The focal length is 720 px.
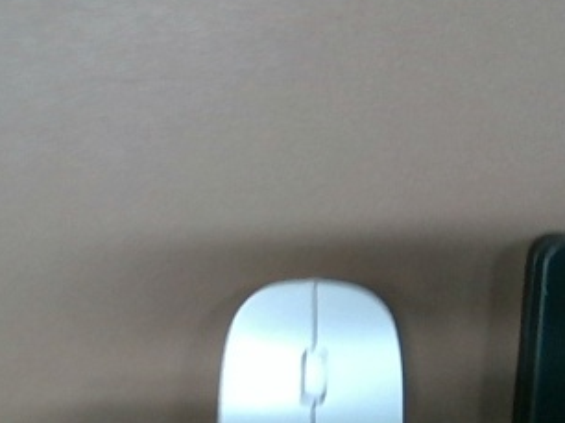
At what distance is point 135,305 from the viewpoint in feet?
0.80

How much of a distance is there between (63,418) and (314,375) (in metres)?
0.09

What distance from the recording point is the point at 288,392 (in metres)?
0.23

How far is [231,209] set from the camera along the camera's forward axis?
241 mm

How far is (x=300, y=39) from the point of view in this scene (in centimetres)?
23.6

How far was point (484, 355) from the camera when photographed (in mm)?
251

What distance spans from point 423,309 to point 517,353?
37 millimetres

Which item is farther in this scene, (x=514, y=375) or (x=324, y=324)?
(x=514, y=375)

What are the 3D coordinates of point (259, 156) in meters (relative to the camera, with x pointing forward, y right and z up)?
(0.240, -0.008, 0.019)

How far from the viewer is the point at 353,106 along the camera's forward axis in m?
0.24

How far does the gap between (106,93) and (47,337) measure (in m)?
0.09

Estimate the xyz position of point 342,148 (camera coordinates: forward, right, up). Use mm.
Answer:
(241, 20, 21)

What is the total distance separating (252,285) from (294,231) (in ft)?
0.08

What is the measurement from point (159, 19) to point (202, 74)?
0.02 metres

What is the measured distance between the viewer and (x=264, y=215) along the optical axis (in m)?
0.24

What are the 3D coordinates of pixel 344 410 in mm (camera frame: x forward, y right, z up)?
(227, 19, -62)

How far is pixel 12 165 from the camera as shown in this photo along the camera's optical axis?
9.30 inches

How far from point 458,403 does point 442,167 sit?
83 mm

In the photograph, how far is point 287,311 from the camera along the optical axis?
0.23 meters
